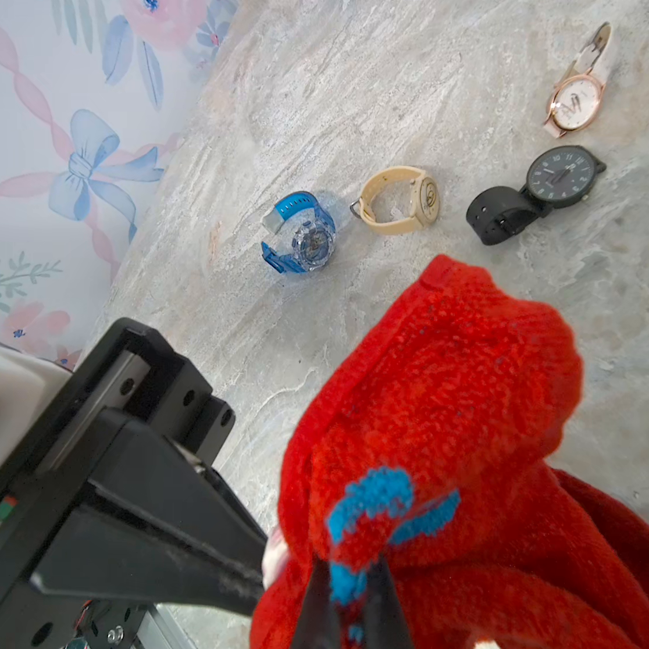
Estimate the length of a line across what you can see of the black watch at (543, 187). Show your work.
Real size ~ 8.6 cm
Edges: (475, 231), (593, 156)
Size in the image = sqrt((593 - 475)**2 + (231 - 156)**2) = 140 px
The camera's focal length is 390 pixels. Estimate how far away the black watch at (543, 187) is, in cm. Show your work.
Depth = focal length * real size / size in the image = 390 * 8.6 / 140 = 24.0 cm
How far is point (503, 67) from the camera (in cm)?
30.8
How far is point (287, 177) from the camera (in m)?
0.418
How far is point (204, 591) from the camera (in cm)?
10.9
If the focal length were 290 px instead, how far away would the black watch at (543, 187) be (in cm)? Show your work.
Depth = focal length * real size / size in the image = 290 * 8.6 / 140 = 17.8 cm
